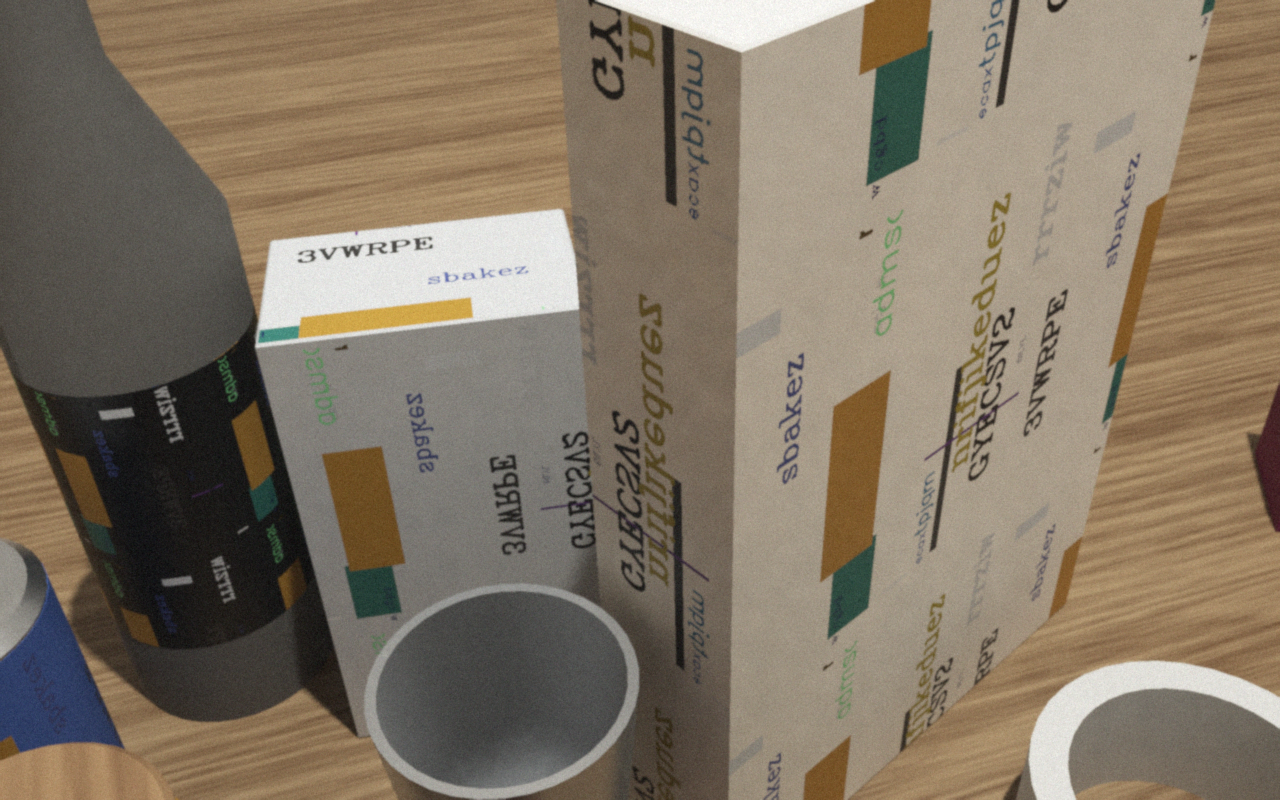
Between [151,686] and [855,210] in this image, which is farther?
[151,686]

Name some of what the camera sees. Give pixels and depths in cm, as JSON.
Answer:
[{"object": "box", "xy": [430, 417], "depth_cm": 36.8}]

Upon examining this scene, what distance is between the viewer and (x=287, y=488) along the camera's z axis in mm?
430

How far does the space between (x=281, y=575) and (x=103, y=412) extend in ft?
0.313

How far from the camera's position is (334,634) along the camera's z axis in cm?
41.4

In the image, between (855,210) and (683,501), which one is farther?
(683,501)

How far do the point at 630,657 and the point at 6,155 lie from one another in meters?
0.218

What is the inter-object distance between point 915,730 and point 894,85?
258mm

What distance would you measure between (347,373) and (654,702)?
0.132 m

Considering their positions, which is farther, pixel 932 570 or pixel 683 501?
pixel 932 570

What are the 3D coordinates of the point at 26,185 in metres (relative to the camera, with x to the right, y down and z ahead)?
(-0.168, -0.059, 0.337)

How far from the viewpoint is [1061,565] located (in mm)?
464

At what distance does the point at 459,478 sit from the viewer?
38.4 cm

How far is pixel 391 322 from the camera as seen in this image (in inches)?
13.81

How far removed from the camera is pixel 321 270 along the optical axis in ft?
1.232

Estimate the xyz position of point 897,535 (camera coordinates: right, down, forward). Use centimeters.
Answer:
(7.4, 3.9, 35.4)

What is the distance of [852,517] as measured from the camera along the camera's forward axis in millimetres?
330

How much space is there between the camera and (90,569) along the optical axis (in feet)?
1.714
